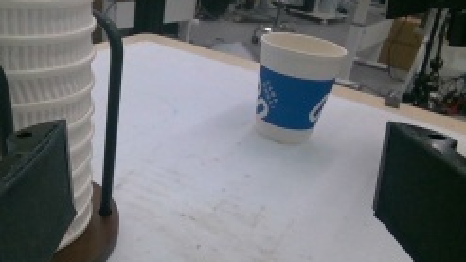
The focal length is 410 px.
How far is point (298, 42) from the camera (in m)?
0.417
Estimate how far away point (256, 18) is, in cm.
390.9
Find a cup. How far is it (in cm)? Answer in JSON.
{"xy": [300, 59], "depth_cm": 35.4}
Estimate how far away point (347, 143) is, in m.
0.421
